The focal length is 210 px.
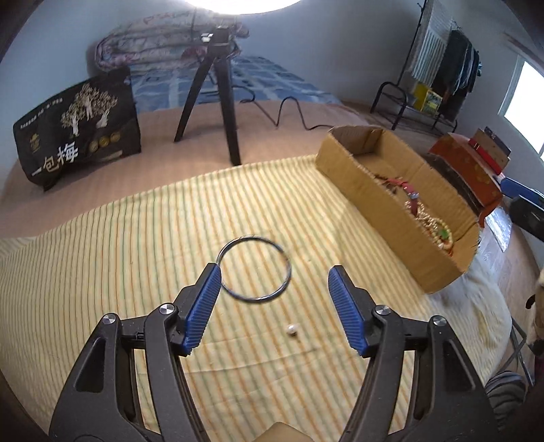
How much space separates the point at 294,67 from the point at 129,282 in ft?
5.797

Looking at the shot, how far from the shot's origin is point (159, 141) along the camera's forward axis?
308 mm

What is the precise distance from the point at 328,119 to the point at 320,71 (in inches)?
56.27

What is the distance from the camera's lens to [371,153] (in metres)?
0.365

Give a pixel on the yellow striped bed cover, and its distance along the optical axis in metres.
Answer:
(119,258), 0.167 metres

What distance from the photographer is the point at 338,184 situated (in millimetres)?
279

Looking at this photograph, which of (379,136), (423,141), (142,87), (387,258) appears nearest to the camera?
(387,258)

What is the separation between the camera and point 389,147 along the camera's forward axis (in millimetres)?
338

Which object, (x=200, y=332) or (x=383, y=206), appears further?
(x=383, y=206)

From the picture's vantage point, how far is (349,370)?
0.452 ft

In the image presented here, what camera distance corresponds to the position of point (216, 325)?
150mm

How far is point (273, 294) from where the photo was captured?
0.176 m

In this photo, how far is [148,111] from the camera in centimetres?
38.6

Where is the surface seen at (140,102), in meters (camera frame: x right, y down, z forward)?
(-0.356, -0.301, 0.420)

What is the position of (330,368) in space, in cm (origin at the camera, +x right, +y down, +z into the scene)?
(4.9, 13.1, 13.8)

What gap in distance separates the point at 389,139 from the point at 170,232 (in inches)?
15.14

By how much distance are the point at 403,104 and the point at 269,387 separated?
6.339 ft

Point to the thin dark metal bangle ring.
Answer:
[254, 268]

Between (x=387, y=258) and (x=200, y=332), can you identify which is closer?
(x=200, y=332)
